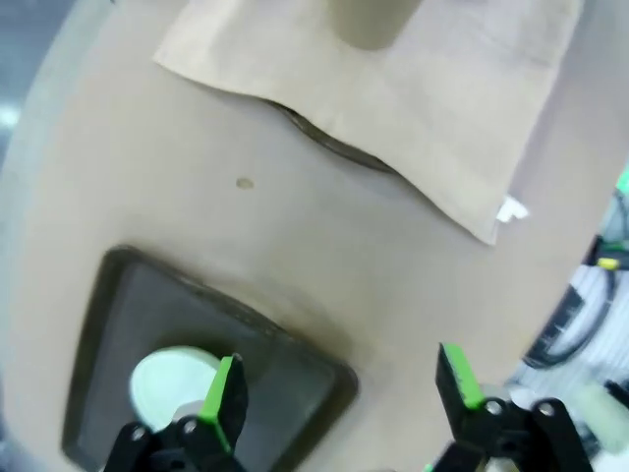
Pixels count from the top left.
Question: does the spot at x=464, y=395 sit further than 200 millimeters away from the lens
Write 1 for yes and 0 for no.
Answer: 0

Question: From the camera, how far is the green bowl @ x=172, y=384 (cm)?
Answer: About 30.1 centimeters.

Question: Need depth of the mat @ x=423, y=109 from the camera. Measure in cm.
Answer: It's 29.3 centimeters away.

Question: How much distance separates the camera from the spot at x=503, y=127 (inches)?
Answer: The camera is 11.2 inches from the spot at x=503, y=127.

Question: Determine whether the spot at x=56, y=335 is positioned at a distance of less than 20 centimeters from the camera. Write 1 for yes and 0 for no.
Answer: 0

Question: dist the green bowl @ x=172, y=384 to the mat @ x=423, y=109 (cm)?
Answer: roughly 34.1 centimeters

